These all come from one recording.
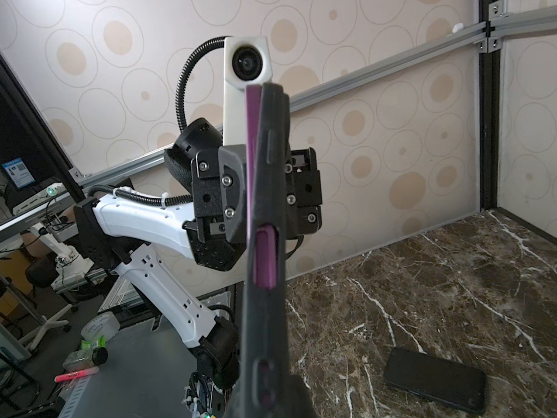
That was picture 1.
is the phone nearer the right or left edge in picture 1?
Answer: right
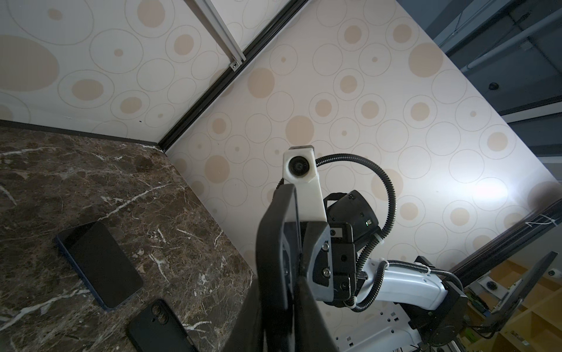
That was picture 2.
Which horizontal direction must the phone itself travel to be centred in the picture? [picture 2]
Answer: right
